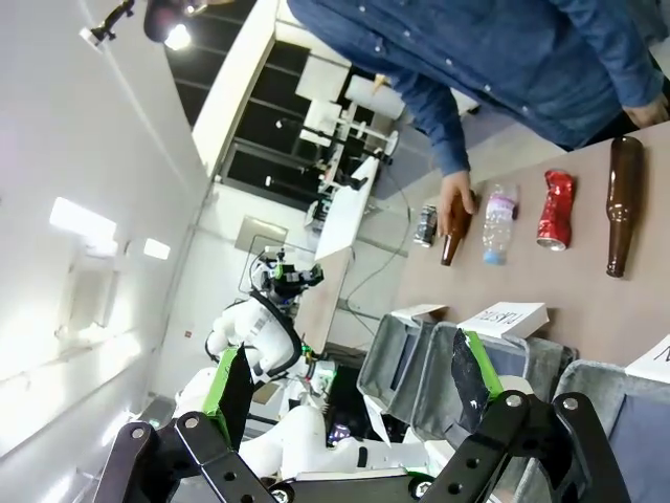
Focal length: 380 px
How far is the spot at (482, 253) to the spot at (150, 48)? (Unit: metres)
2.7 meters
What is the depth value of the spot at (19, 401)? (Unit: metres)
1.7 meters
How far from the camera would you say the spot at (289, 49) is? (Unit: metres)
4.8 meters
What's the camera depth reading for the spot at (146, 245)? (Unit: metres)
3.7 meters
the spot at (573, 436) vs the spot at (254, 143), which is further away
the spot at (254, 143)
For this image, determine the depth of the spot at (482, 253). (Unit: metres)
0.8 meters
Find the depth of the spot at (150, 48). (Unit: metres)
2.3 meters
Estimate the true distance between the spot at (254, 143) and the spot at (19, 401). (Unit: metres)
4.3 meters
